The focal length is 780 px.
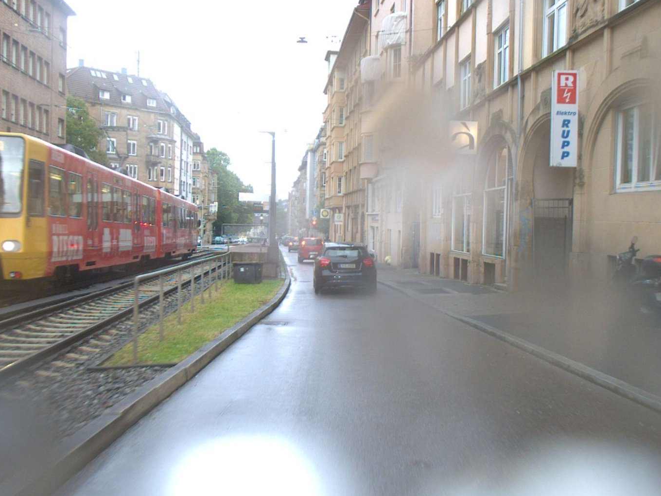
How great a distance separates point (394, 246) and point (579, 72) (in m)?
26.3

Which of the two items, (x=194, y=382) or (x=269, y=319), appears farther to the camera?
(x=269, y=319)

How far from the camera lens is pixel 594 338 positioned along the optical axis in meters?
11.7

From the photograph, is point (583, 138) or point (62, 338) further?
point (583, 138)

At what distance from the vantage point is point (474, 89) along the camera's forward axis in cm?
2565

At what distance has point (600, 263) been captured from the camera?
15.5m

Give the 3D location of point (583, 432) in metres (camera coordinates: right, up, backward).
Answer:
(2.07, -1.43, -6.39)

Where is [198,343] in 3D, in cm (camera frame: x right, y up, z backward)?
(-182, -125, -1085)

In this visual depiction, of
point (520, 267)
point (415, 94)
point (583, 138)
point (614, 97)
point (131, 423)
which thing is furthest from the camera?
point (415, 94)

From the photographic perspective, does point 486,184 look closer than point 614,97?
No

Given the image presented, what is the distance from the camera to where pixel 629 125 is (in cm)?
1505

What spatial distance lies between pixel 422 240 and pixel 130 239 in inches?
492

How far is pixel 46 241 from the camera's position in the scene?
17901 millimetres

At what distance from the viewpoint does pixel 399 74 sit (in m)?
42.4

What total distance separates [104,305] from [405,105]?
24.3 metres

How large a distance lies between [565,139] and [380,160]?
30.4 metres

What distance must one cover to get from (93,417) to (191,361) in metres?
2.51

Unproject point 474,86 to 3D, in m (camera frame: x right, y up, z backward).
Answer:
(4.76, 5.10, -25.82)

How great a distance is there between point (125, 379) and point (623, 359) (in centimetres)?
604

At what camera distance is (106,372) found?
8.63 metres

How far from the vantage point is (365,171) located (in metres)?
51.0

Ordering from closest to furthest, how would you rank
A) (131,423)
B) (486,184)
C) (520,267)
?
(131,423), (520,267), (486,184)

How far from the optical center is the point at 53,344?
11.6 m
